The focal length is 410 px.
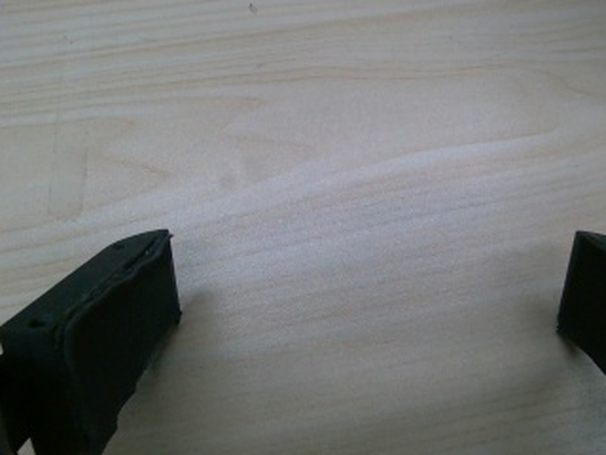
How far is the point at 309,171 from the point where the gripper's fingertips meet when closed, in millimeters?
28

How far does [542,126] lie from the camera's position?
0.119 m

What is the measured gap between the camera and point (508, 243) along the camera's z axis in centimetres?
10.3

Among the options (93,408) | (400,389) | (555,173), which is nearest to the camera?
(93,408)

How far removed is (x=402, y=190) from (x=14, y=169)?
0.112 metres

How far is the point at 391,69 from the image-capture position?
0.436 feet

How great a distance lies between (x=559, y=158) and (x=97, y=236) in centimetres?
13.1

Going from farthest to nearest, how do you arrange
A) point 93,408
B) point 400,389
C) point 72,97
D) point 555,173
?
point 72,97 > point 555,173 > point 400,389 > point 93,408

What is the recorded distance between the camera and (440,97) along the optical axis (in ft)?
0.414

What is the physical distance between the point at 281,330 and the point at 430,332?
0.035 m

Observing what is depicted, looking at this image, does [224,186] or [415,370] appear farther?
[224,186]

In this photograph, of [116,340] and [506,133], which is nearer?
[116,340]

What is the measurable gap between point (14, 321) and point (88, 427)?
0.062ft

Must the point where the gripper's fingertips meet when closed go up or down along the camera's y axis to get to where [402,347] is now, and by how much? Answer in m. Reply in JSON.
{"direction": "down", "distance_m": 0.020}

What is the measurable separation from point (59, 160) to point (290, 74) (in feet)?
0.243

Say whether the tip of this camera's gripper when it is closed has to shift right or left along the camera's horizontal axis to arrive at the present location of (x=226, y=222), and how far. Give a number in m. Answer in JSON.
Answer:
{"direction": "left", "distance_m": 0.038}

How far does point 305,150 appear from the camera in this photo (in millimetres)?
121

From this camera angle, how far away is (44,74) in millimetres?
141

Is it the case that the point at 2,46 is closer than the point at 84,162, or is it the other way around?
the point at 84,162

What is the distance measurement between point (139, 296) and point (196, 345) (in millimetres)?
28

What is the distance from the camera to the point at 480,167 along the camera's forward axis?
0.374ft

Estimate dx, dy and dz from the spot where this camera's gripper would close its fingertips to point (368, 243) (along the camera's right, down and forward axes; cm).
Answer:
(0.0, -0.3, -0.6)

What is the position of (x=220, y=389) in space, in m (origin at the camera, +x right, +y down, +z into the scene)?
(-0.018, 0.036, 0.093)

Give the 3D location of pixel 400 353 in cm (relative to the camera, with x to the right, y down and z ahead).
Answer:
(2.3, 2.9, 9.3)

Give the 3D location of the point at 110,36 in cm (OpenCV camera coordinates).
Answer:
(-6.7, -6.6, 14.7)

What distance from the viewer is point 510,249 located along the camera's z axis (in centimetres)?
10.3

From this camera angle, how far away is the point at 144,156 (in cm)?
12.3
